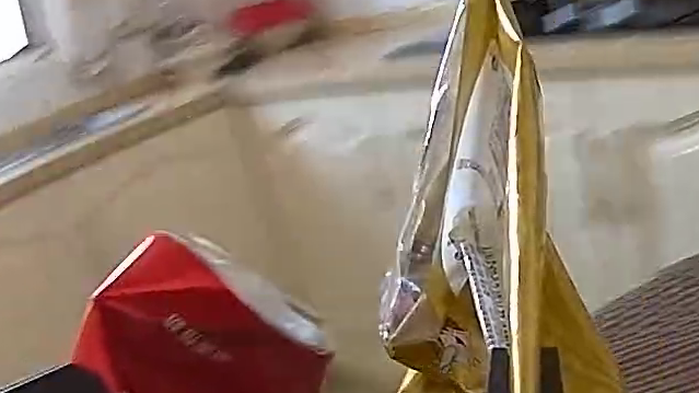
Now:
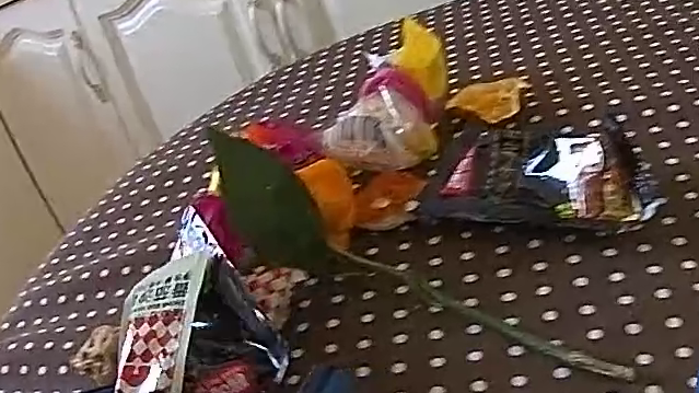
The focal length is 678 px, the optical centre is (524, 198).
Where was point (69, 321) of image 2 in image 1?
out of view
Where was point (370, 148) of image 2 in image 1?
out of view
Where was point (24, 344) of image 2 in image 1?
out of view
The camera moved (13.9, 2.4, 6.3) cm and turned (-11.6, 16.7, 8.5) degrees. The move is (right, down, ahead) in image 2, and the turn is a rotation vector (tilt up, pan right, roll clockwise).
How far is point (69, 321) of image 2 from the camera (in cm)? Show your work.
In image 1: out of view, so can't triangulate
Estimated depth ≈ 24.0 cm
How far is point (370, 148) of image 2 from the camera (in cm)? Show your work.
In image 1: out of view, so can't triangulate
Estimated depth ≈ 26.7 cm
